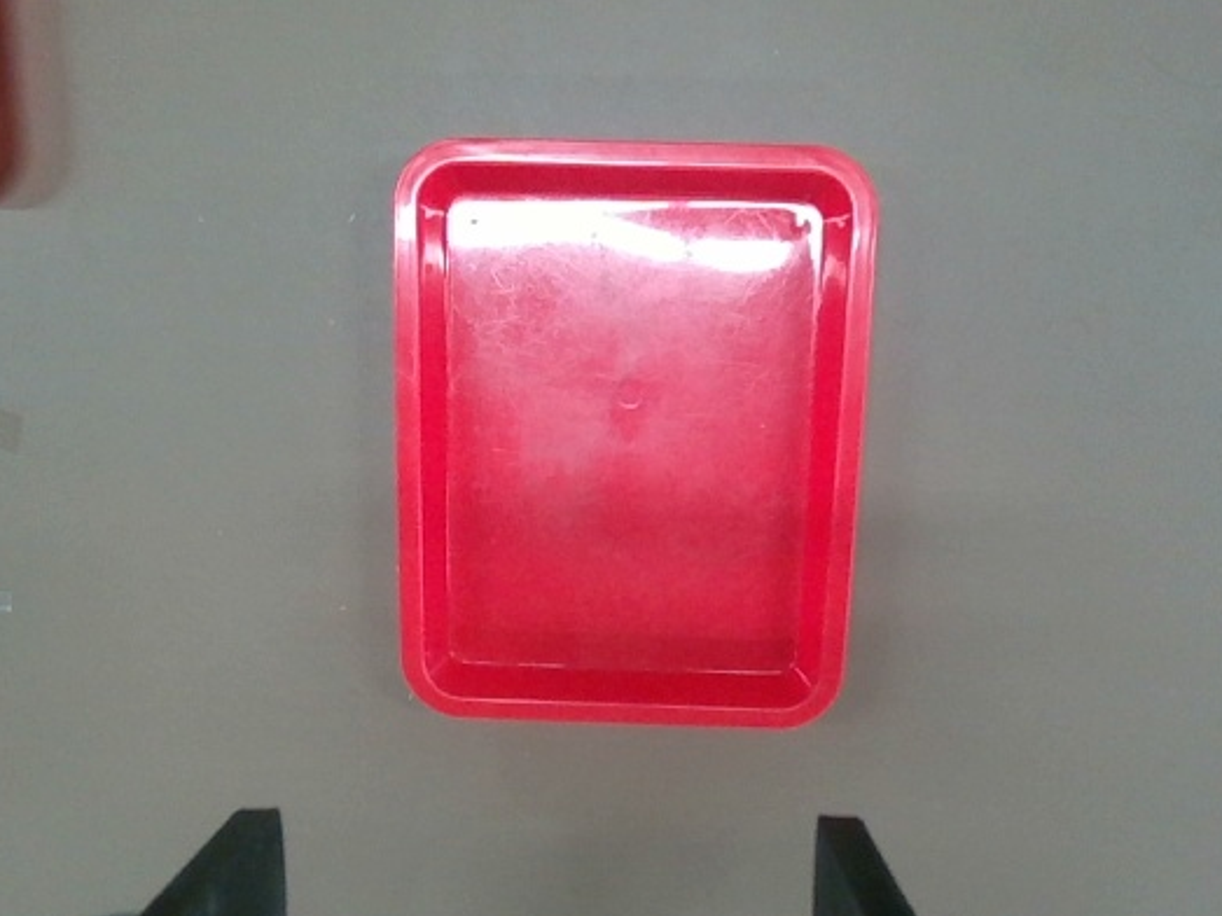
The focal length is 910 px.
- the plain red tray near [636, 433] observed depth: 0.540 m
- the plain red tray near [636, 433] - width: 0.262 m
